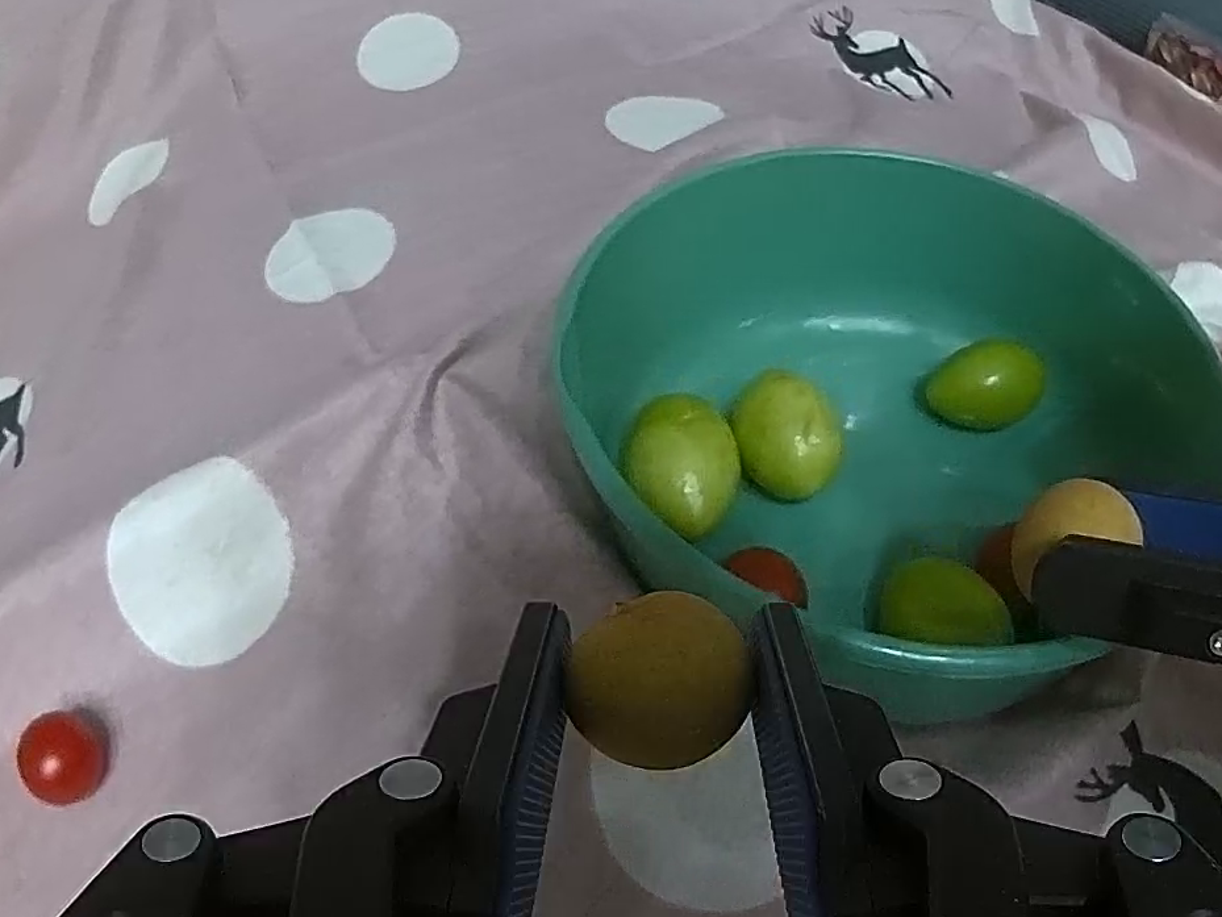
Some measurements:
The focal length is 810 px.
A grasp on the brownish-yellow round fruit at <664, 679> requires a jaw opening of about 2.6 cm.
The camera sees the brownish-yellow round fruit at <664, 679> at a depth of 10.4 cm.
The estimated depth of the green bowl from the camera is 31.1 cm.
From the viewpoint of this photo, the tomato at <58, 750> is 17.9 cm away.
